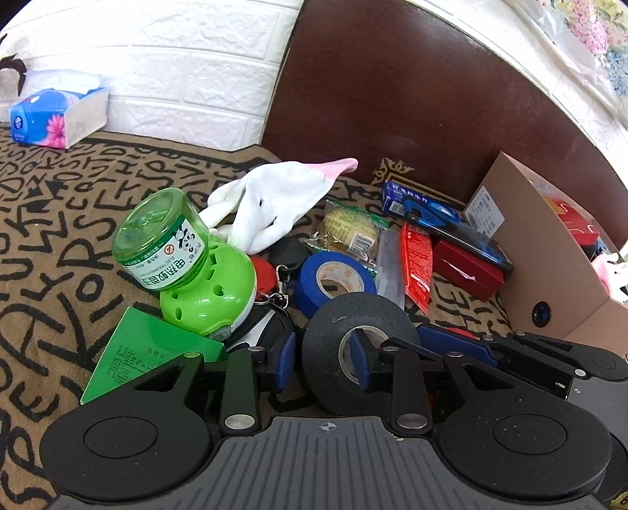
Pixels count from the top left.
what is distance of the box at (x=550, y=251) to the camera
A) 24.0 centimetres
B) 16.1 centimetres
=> A
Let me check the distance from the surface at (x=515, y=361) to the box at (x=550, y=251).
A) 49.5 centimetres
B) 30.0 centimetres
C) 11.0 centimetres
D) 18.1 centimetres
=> D
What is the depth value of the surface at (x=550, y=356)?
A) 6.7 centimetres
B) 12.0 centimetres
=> B
